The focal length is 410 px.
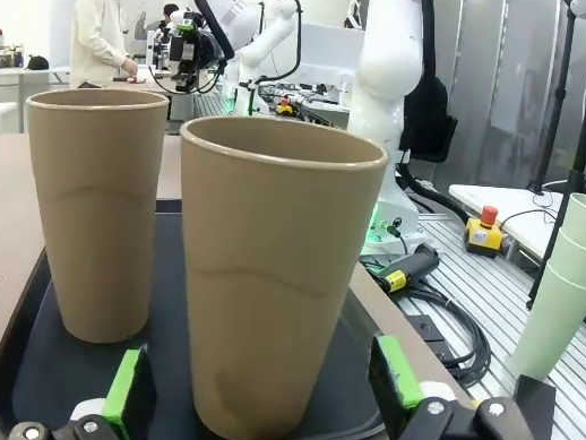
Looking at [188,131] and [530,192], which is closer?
[188,131]

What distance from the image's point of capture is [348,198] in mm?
144

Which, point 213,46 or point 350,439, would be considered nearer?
point 350,439

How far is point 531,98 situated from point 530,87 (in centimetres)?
8.4

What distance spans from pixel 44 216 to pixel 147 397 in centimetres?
14.1

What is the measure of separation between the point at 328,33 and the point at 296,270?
7.046ft

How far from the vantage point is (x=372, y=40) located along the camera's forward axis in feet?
2.059

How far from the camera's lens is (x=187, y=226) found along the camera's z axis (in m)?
0.161

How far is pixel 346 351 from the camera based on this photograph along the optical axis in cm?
29.2

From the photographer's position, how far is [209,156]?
0.453ft

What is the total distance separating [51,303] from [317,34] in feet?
6.903

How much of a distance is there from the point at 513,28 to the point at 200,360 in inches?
128.26

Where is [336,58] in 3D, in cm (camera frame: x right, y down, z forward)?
(24.1, -86.5, 207.7)

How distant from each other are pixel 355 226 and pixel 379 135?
0.570 m

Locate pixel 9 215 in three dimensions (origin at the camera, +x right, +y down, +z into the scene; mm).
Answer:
(-328, -5, 397)

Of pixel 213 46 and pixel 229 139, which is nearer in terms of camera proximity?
pixel 229 139

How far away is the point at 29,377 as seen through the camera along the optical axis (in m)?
0.203

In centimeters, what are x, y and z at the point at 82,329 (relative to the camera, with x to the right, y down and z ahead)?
(-13.9, 7.3, 24.0)

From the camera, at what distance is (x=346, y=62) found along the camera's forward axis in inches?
81.29

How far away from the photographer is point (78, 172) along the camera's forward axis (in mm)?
190

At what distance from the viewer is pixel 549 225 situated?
2.780 ft

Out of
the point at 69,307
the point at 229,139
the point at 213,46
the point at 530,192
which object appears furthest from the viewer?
the point at 530,192

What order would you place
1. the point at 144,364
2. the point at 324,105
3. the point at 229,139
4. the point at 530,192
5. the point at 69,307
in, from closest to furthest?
the point at 144,364
the point at 229,139
the point at 69,307
the point at 530,192
the point at 324,105
